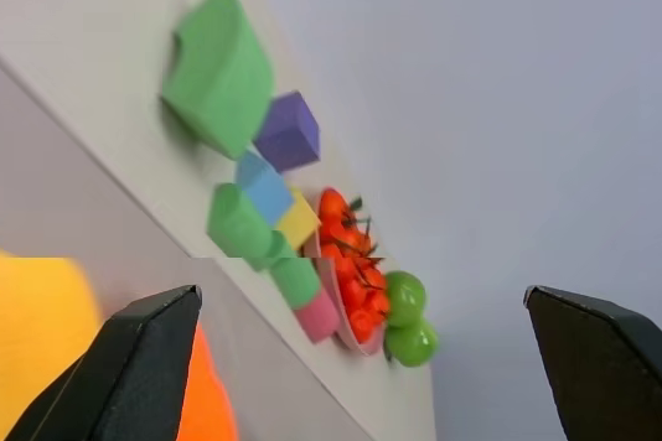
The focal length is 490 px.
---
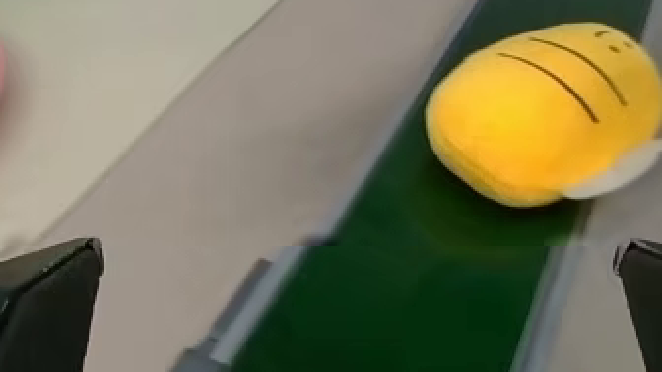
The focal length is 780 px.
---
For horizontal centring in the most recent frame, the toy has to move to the left.
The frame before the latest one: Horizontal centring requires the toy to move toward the right.
